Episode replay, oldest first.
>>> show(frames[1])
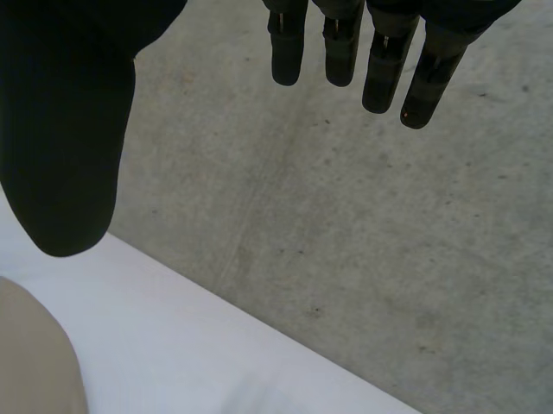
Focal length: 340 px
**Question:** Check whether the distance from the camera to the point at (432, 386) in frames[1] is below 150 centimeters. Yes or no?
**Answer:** yes

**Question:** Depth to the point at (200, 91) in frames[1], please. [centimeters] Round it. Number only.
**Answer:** 75

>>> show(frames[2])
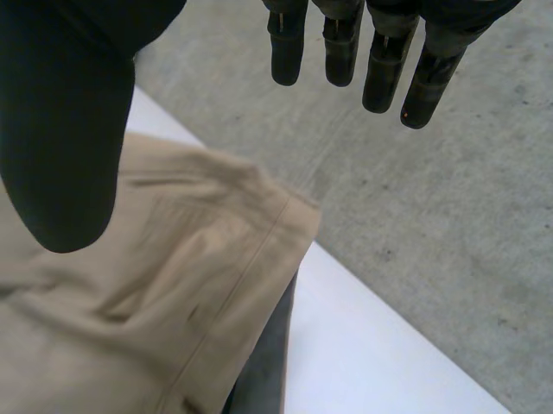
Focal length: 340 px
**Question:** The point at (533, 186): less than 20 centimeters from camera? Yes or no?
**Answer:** no

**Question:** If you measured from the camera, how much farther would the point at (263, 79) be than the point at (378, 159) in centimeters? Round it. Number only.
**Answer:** 10

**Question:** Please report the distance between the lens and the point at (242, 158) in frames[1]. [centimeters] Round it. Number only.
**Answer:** 72

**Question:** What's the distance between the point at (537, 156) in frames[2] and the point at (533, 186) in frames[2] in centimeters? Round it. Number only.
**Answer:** 5

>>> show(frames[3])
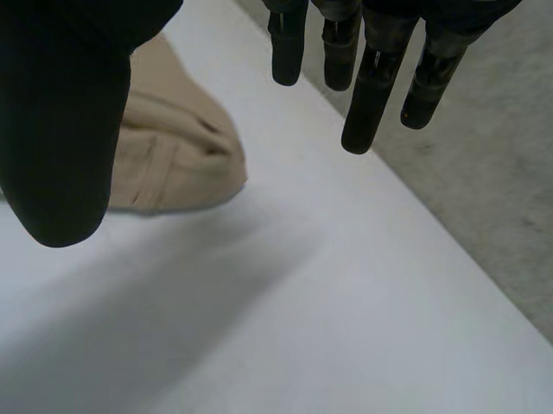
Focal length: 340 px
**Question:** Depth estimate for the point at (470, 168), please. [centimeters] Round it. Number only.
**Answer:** 58

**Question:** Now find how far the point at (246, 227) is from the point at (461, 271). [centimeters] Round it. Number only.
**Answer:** 39

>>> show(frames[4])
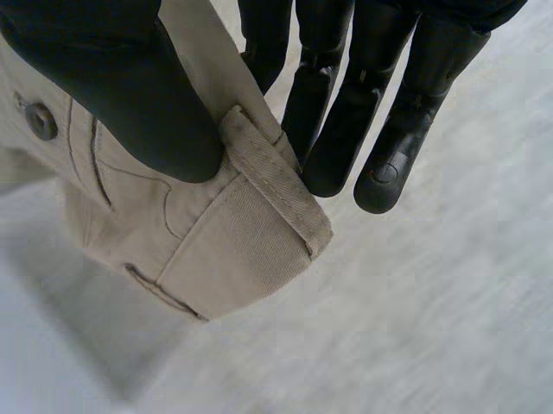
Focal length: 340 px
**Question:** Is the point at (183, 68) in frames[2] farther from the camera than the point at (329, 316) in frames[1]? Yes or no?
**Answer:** yes

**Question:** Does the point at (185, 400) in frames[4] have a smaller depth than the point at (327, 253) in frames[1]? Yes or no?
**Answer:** yes

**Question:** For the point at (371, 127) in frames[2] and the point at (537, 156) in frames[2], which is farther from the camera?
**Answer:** point at (371, 127) in frames[2]

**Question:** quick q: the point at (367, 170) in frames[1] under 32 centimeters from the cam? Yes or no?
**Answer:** no

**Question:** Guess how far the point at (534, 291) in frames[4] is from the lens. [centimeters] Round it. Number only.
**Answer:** 59

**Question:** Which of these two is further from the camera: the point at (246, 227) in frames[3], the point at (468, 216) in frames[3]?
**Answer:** point at (468, 216) in frames[3]

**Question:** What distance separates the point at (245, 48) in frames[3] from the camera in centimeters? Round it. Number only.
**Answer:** 64

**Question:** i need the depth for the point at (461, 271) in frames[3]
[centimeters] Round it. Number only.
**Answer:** 56

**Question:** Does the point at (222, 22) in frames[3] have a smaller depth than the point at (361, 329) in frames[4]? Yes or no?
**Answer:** no

